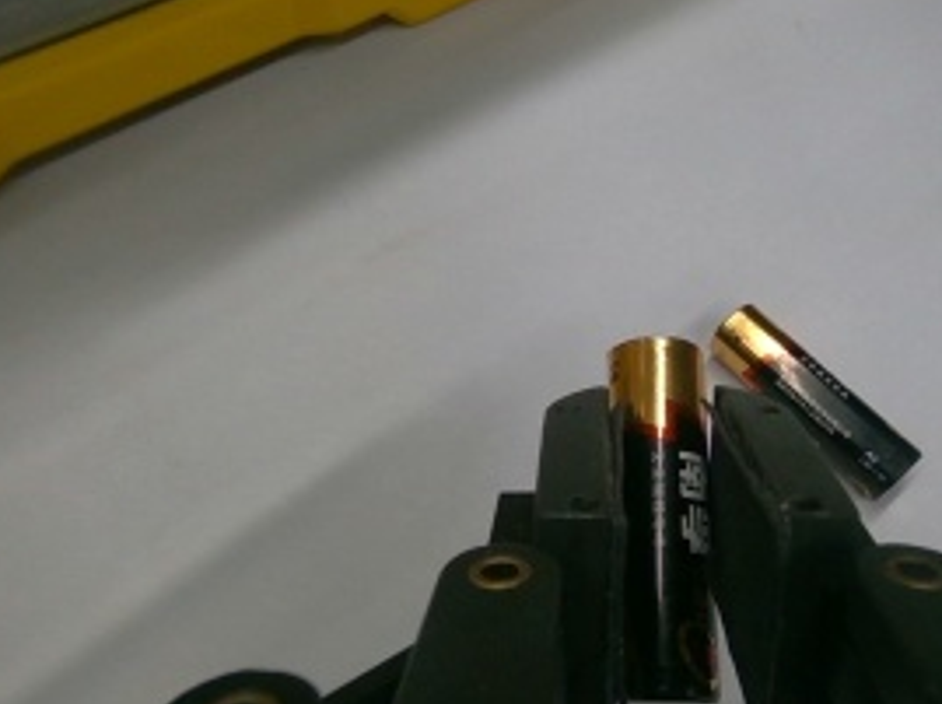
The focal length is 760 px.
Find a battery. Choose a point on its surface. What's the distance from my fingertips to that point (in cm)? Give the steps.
Where the fingertips would meet: pixel (650, 453), depth ≈ 11.2 cm
Battery: pixel (873, 453), depth ≈ 15.4 cm
Forward = object depth - fingertip depth = 15.4 - 11.2 = 4.2 cm
Right of the fingertips ≈ 5.0 cm
Down from the fingertips ≈ 0.3 cm
Distance = √(forward² + right² + down²) = √(4.2² + 5.0² + 0.3²) = 6.5 cm
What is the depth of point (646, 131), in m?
0.206
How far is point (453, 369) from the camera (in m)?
0.165
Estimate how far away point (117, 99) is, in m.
0.180
